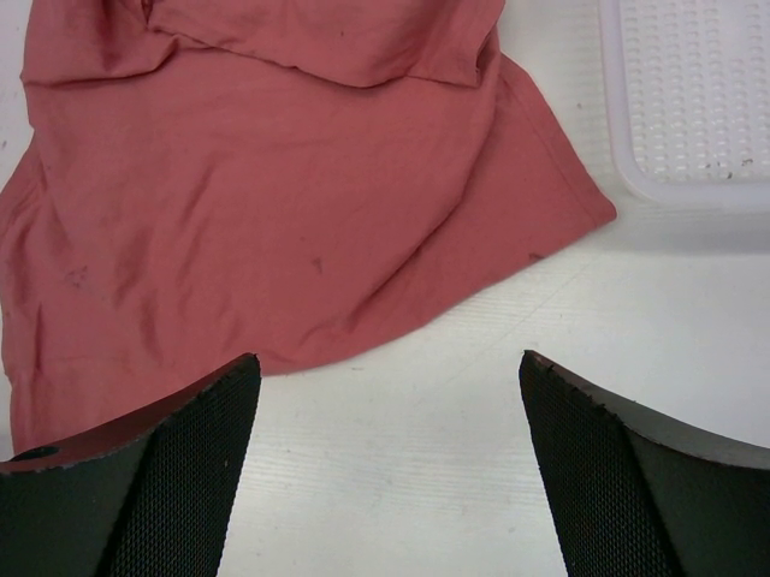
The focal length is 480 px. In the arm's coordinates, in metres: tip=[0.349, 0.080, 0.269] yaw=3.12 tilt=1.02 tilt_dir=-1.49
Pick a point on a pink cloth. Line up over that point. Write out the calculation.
Pink cloth: at (214, 198)
Spot straight below the gripper: (444, 356)
Error right in the picture ≈ -0.214 m
Error up in the picture ≈ 0.149 m
Picture right, in the arm's axes = (cos(yaw), sin(yaw)) = (cos(3.12), sin(3.12)) = (-1.000, 0.022)
Picture up, in the arm's axes = (-sin(yaw), cos(yaw)) = (-0.022, -1.000)
Move = error right * picture right + error up * picture up = -0.214 * (-1.000, 0.022) + 0.149 * (-0.022, -1.000) = (0.211, -0.154) m
Target = tip + move = (0.349, 0.080) + (0.211, -0.154) = (0.560, -0.074) m
Length of the move = sqrt(0.211^2 + (-0.154)^2) = 0.261 m
Lined up before the move (within 0.02 m)? 0.261 >= 0.02, so no
